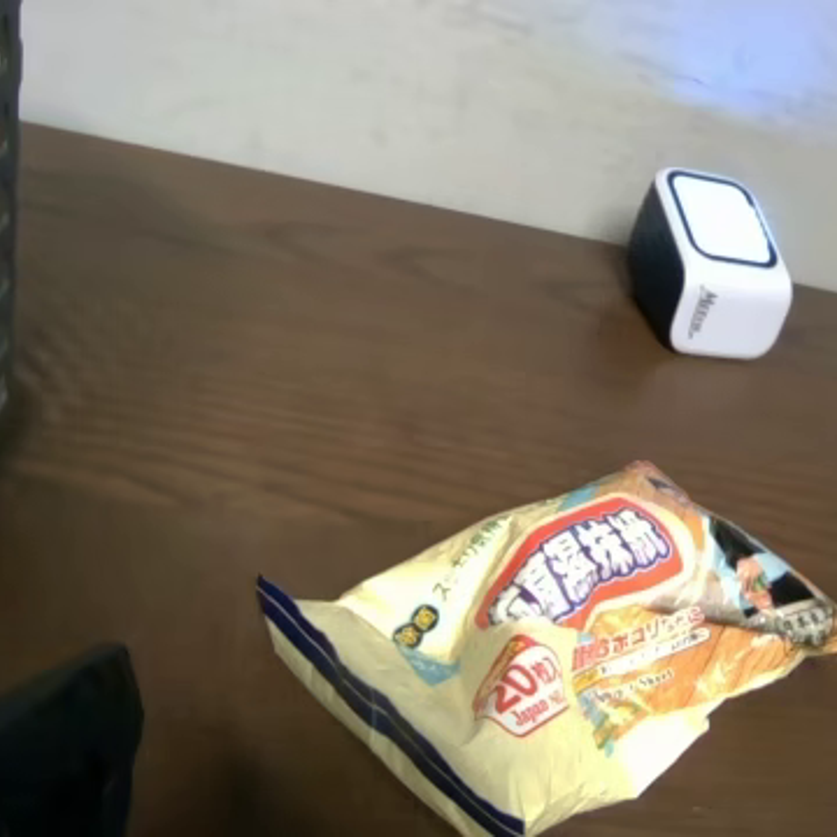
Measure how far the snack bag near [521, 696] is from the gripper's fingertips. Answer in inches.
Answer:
5.6
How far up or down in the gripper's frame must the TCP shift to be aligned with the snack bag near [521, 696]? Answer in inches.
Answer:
down 4.1
